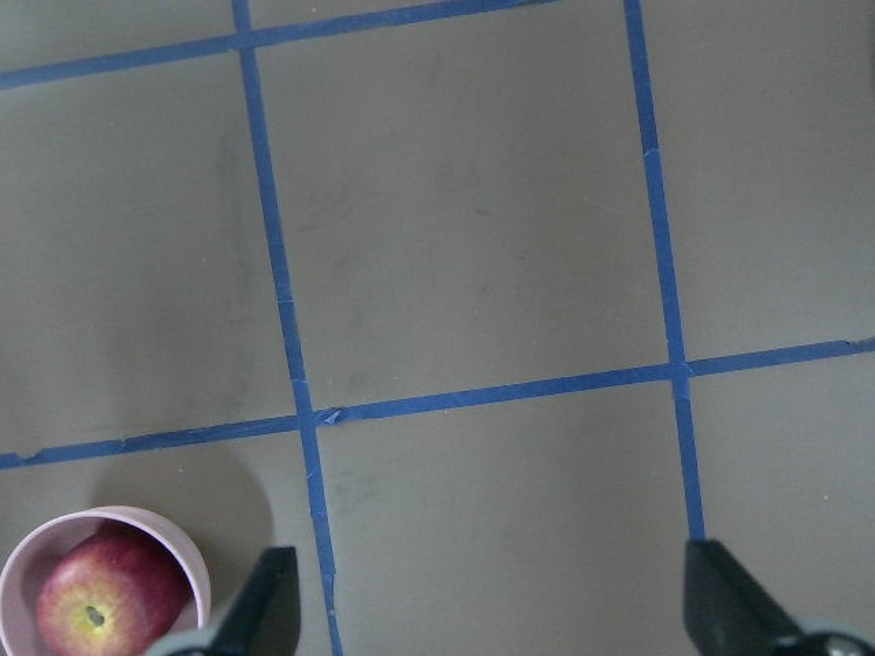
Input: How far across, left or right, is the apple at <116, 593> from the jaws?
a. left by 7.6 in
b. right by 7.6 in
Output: a
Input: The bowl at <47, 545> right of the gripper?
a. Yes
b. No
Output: b
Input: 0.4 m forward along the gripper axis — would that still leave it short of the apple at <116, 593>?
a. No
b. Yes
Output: a
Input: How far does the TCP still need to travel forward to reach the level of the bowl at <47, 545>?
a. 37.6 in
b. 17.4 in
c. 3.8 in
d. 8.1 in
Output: d
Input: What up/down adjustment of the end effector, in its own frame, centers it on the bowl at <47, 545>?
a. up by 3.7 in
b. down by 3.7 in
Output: b
